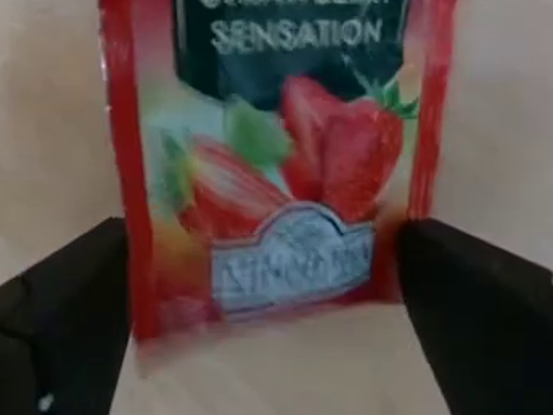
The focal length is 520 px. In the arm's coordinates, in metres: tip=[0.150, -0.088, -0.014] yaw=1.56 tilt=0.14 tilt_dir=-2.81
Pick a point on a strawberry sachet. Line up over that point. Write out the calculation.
Strawberry sachet: pixel (282, 105)
Going straight down, the gripper lands at: (268, 227)
Offset right in the picture ≈ 0.001 m
Offset up in the picture ≈ 0.029 m
Picture right, in the arm's axes = (cos(yaw), sin(yaw)) = (cos(1.56), sin(1.56)) = (0.011, 1.000)
Picture up, in the arm's axes = (-sin(yaw), cos(yaw)) = (-1.000, 0.011)
Move = offset right × picture right + offset up × picture up = 0.001 × (0.011, 1.000) + 0.029 × (-1.000, 0.011) = (-0.029, 0.001) m
New position = tip + move = (0.150, -0.088) + (-0.029, 0.001) = (0.121, -0.087) m
Length of the move = √((-0.029)² + 0.001²) = 0.029 m
Lined up before the move (within 0.02 m)? 0.029 ≥ 0.02, so no
